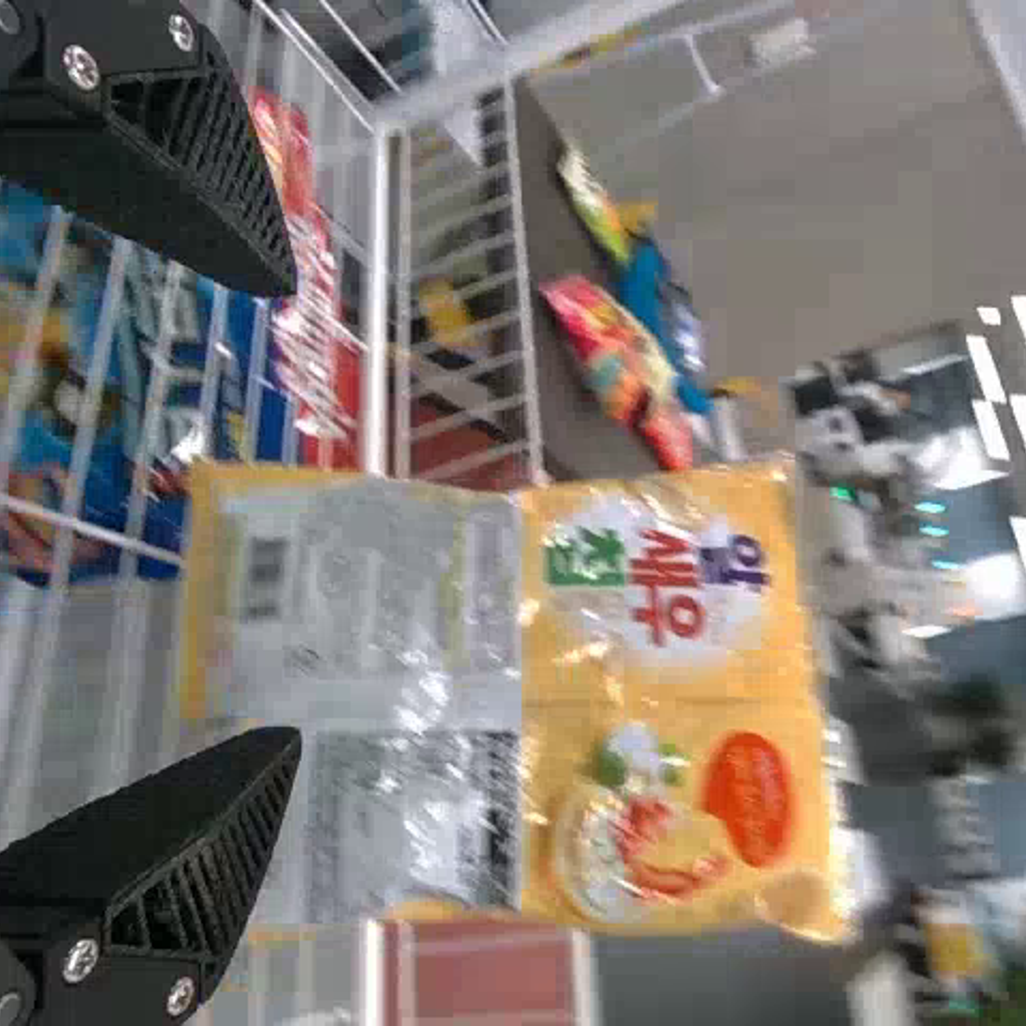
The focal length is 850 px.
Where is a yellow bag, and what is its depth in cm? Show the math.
Pixel: (667, 706)
Endpoints: (180, 702), (815, 699)
Apparent span = sqrt((815 - 180)^2 + (702 - 699)^2) = 635 px
Physical span: about 22.4 cm
Depth = focal length * physical span / apparent span = 850 * 22.4 / 635 = 30.0 cm
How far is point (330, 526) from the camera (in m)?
0.301
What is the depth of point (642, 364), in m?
1.420
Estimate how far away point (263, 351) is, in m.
0.426
